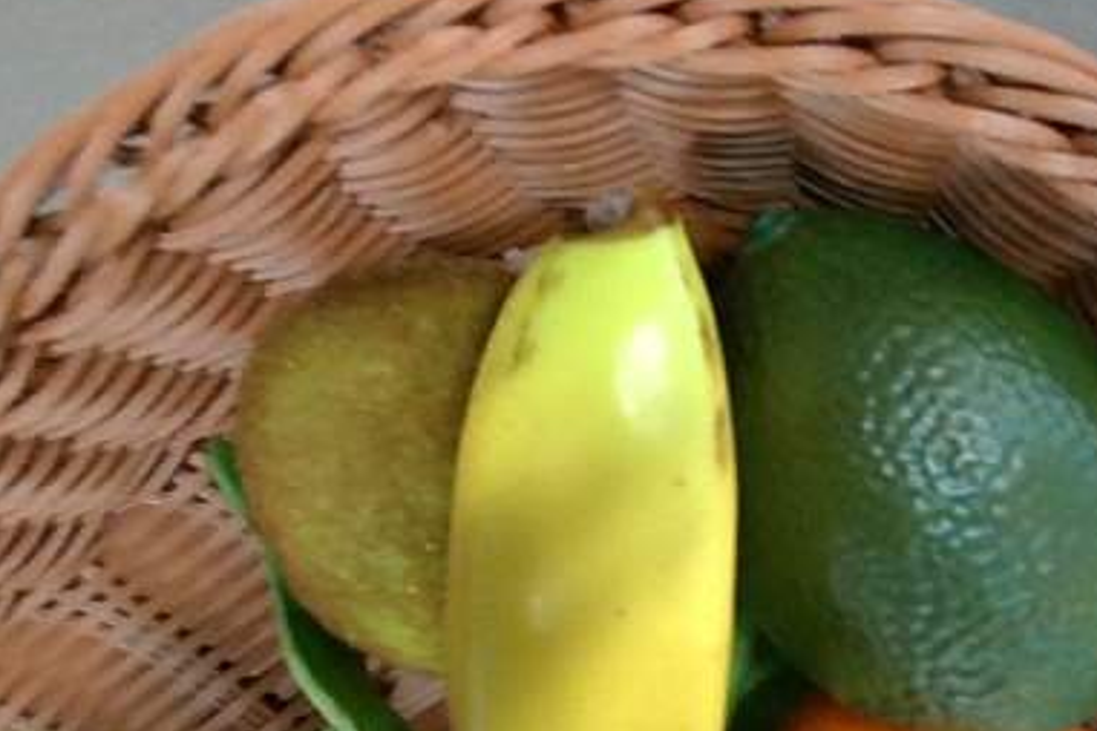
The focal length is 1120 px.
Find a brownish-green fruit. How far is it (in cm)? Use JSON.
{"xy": [352, 450], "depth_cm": 15.2}
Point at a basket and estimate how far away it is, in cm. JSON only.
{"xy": [914, 76], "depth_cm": 13.1}
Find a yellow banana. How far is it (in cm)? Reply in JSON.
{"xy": [591, 591], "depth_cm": 12.8}
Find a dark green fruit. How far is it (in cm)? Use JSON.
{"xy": [942, 479], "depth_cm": 13.9}
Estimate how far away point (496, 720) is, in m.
0.133
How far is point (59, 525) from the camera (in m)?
0.199
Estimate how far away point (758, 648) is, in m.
0.178
